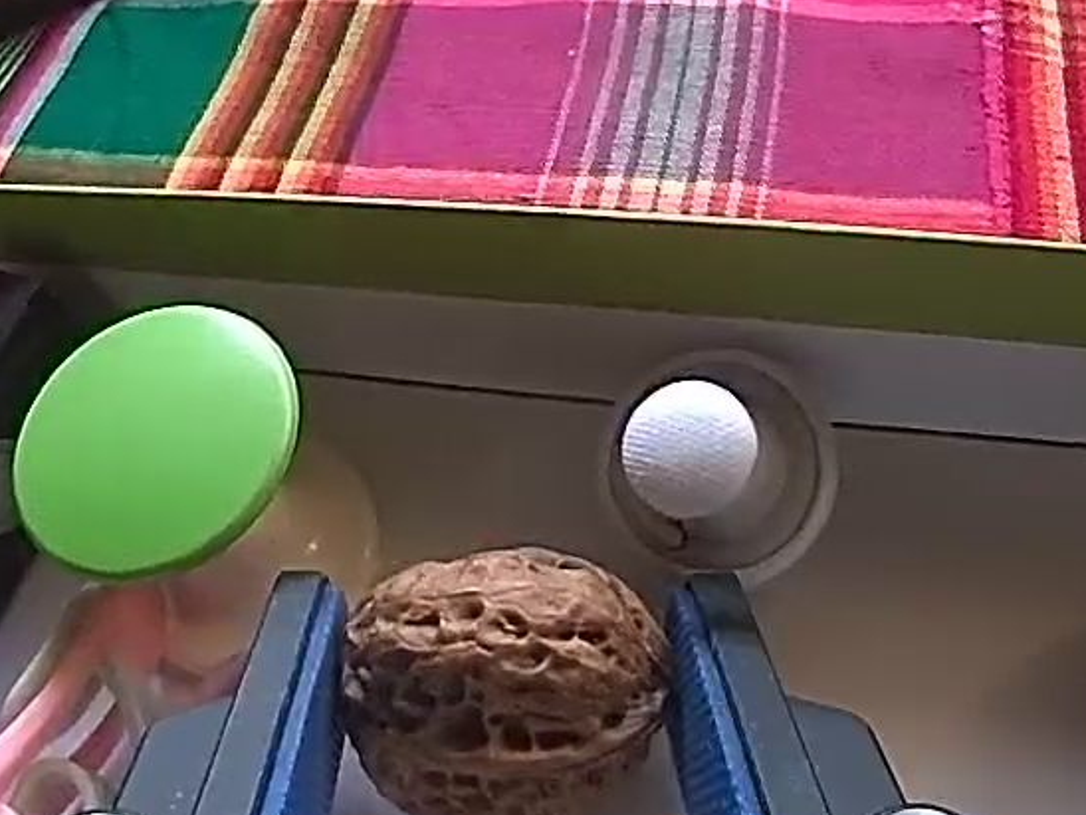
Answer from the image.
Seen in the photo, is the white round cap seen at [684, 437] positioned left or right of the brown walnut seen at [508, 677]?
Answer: Right.
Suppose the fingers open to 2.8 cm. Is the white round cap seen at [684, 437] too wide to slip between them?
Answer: No.
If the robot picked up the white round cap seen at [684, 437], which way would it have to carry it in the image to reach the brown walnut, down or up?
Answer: Down.
